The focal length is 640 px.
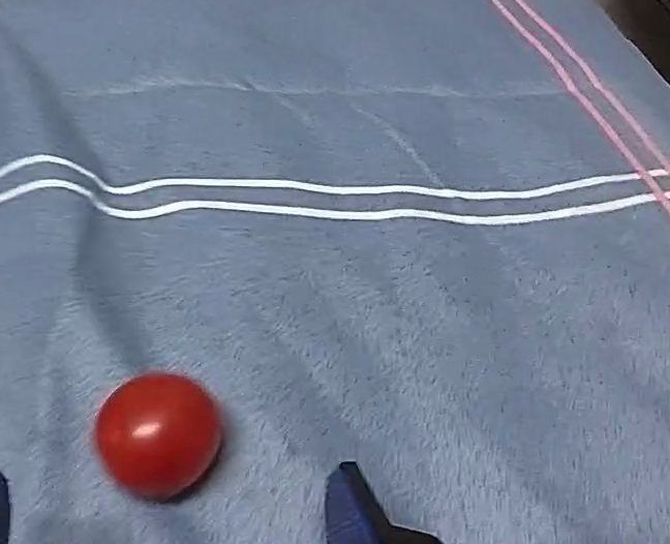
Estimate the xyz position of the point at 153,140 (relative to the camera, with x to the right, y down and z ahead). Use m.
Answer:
(-0.069, -0.052, 0.236)

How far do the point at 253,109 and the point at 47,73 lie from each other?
0.340 ft

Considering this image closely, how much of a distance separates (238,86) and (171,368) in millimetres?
148

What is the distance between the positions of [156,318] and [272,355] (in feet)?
0.12

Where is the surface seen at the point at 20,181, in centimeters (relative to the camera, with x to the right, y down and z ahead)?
(-11.0, -3.4, 20.5)

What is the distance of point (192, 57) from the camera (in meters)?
0.28

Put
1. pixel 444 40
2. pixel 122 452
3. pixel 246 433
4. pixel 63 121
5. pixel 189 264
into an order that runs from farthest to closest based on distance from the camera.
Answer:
pixel 444 40
pixel 63 121
pixel 189 264
pixel 246 433
pixel 122 452

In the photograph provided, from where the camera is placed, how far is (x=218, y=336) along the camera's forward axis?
0.18 meters

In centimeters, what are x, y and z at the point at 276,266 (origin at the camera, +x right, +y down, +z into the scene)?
(-1.8, -0.2, 19.6)

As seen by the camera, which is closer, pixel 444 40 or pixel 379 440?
pixel 379 440

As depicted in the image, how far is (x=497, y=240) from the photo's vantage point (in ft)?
0.70

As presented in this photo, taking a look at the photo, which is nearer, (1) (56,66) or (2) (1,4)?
(1) (56,66)

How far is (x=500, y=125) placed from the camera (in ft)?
0.85

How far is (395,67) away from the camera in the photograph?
0.947ft

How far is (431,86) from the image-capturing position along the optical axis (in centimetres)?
28.0

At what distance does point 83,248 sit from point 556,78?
0.23 meters

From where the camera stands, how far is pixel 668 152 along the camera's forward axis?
0.25m

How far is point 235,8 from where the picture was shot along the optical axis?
0.33m

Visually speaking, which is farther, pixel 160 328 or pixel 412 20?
pixel 412 20

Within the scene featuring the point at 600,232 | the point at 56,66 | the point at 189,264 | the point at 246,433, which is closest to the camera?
the point at 246,433

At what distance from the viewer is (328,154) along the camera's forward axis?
238mm

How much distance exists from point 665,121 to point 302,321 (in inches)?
8.19

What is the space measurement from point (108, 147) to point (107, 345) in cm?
9.7
